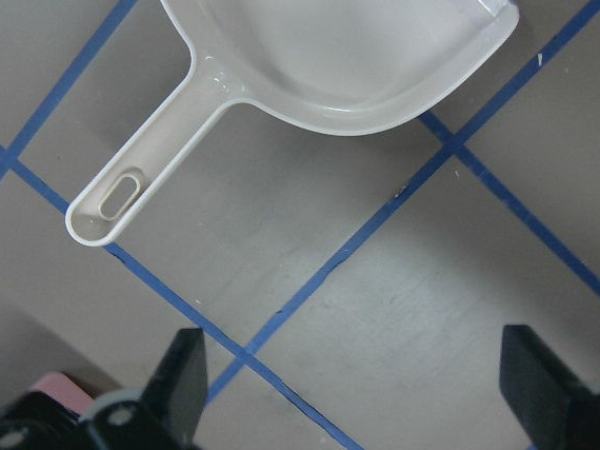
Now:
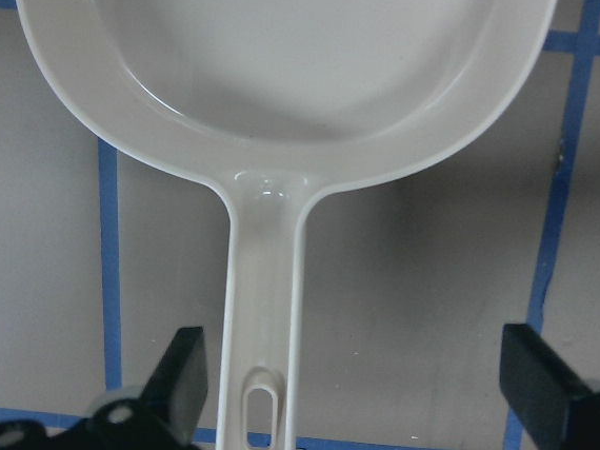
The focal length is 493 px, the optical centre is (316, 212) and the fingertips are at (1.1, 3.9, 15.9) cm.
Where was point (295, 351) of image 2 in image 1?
[169, 174]
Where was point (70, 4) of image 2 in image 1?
out of view
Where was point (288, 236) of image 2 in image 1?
[211, 110]
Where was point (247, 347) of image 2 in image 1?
[140, 153]
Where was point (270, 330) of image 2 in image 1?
[163, 151]
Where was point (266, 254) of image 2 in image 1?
[190, 112]
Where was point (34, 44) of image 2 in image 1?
out of view
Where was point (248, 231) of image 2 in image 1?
[190, 92]
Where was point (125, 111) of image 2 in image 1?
out of view
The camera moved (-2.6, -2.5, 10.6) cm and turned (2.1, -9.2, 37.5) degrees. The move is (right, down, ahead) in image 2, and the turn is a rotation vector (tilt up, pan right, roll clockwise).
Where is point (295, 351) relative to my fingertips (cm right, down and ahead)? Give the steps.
In image 1: (169, 174)
Lens distortion: small
With the camera's turn undone = (169, 174) rotated by (-2.1, 9.2, -37.5) degrees = (259, 261)
Shift in y = 261 - 351 = -90 px
Pixels from centre = 261 - 212 = 49 px
Depth = (focal length · move down - pixels from centre · move ahead) / shift = (493 · (-2.5) - 49 · 10.6) / (-90) = (-1232.5 - 519.4) / (-90) = -1751.9 / (-90) = 19.5 cm
Right of the camera = (x - centre x) · depth / focal length = (295 - 316) · 19.5 / 493 = -0.8 cm
Down from the camera = (y - centre y) · depth / focal length = (351 - 212) · 19.5 / 493 = 5.5 cm
Offset = (right, down, depth) - fingertips = (-0.8, 5.5, 19.5) - (1.1, 3.9, 15.9) = (-1.9, 1.6, 3.6) cm
Is that point where the fingertips would close? no
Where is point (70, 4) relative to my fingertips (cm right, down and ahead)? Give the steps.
In image 1: out of view, so can't triangulate
Depth by eye ≈ 22.8 cm
Right of the camera = (x - centre x) · depth / focal length = (70 - 316) · 22.8 / 493 = -11.4 cm
Down from the camera = (y - centre y) · depth / focal length = (4 - 212) · 22.8 / 493 = -9.6 cm
Offset = (right, down, depth) - fingertips = (-11.4, -9.6, 22.8) - (1.1, 3.9, 15.9) = (-12.5, -13.5, 6.9) cm
Is that point where the fingertips would close? no
